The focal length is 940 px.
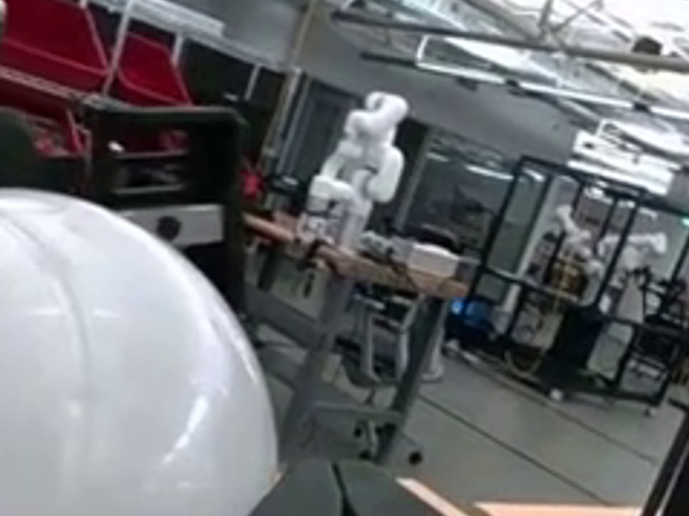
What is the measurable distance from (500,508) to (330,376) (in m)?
2.11

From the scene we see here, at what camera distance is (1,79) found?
3155mm

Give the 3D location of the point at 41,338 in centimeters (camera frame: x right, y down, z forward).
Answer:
(-3.3, 0.9, 9.8)

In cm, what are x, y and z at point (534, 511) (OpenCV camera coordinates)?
(34.6, 47.0, 173.3)

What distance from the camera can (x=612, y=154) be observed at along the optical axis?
6165 mm

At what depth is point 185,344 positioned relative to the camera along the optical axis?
10.3 centimetres

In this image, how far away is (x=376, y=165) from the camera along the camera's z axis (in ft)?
11.09

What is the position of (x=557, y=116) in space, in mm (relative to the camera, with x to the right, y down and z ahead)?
(1325, -882, 6167)

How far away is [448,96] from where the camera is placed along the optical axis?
6.03 m

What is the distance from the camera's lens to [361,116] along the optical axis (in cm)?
333.9

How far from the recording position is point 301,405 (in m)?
3.53

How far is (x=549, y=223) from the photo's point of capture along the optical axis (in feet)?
20.41

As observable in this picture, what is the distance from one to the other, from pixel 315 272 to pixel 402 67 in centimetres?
269.5

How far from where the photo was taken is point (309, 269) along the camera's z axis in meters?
3.57

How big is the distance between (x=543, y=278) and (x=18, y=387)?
6307mm

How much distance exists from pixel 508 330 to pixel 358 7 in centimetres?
227.4
